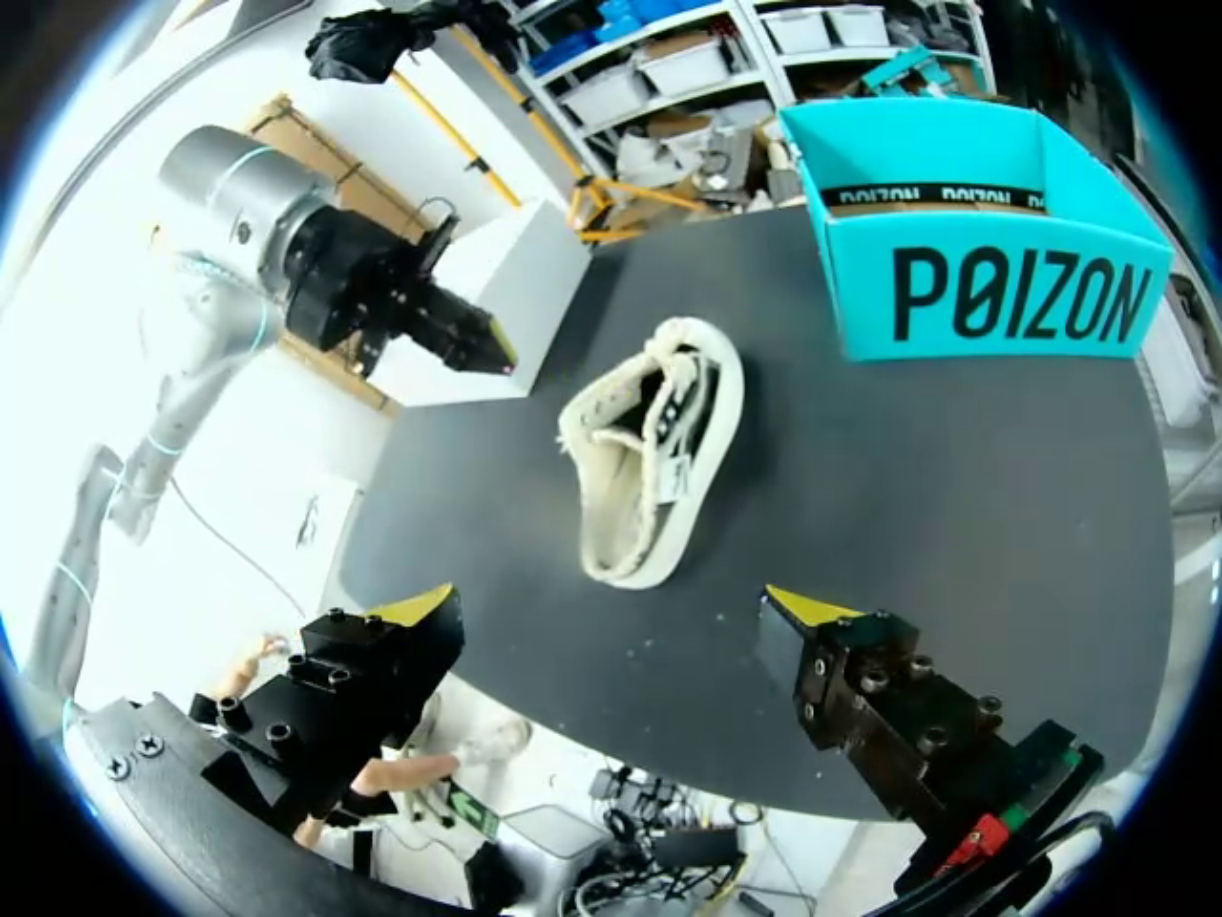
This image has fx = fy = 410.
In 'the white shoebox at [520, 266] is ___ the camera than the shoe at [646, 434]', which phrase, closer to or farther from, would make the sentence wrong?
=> closer to
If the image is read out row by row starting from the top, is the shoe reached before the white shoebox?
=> no
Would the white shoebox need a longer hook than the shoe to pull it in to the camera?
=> yes
